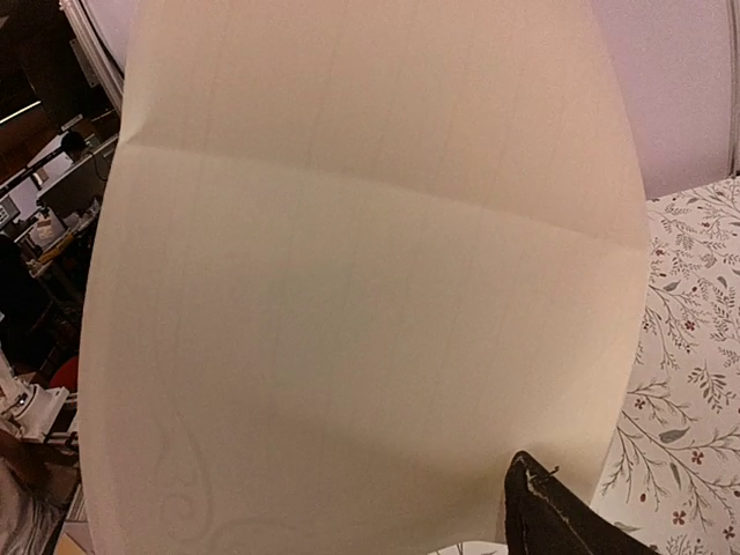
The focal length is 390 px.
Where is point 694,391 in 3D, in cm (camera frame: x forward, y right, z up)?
(30.3, 33.7, -12.2)

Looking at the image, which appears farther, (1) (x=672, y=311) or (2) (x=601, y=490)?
(1) (x=672, y=311)

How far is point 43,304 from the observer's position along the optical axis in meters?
1.97

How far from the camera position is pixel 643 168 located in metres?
0.57

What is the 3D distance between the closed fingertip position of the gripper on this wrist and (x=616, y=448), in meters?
0.34

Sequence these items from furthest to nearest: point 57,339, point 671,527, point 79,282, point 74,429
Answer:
1. point 79,282
2. point 57,339
3. point 74,429
4. point 671,527

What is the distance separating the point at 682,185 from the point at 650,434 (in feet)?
1.74

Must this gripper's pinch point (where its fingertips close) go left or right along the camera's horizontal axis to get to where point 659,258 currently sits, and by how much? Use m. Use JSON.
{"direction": "right", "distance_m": 0.401}

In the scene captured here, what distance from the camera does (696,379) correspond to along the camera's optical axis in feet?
1.02

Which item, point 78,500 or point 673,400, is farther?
point 78,500

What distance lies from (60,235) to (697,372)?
12.921ft

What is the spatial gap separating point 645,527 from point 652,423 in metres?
0.11

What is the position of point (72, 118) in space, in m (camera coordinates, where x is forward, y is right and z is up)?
(0.570, -0.580, 0.302)

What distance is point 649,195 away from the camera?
59.4cm

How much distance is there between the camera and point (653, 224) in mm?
501

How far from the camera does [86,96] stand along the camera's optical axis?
0.58 metres

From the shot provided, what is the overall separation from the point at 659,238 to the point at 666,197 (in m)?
0.12

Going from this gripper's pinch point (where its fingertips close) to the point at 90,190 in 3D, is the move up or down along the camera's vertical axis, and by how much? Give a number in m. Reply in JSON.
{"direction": "up", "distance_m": 0.247}

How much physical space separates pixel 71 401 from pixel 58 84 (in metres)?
0.68

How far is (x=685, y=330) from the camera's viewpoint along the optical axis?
358 millimetres

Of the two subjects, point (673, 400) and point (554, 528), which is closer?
point (554, 528)

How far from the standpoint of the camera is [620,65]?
46.9 cm

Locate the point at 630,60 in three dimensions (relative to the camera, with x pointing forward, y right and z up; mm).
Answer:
(461, 405, 334)

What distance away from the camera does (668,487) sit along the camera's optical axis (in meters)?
0.25

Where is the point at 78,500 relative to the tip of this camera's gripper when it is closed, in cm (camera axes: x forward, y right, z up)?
(38.5, -51.6, -34.3)

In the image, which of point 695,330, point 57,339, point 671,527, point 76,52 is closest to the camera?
point 671,527

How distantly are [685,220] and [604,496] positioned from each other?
0.45 meters
